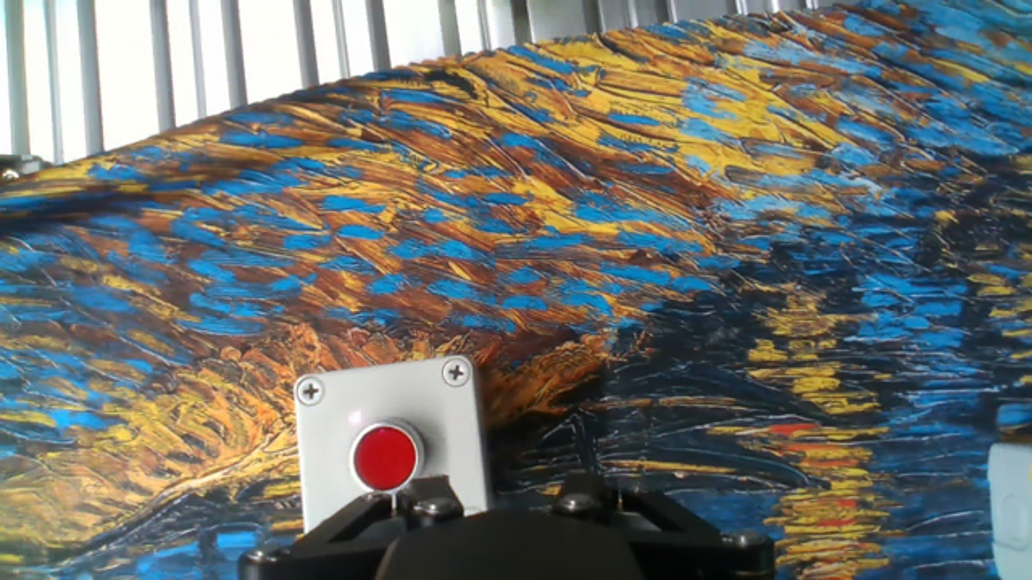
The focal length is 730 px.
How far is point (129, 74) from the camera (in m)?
0.400
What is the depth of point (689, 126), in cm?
39.8
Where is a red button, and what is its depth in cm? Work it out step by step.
Position in the image: (384, 456)
Opposite edges: (352, 458), (418, 458)
Size in the image = 418 - 352 = 66 px
Actual size ≈ 2.6 cm
Distance = focal length * actual size / size in the image = 730 * 2.6 / 66 = 28.8 cm
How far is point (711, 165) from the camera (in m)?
0.396
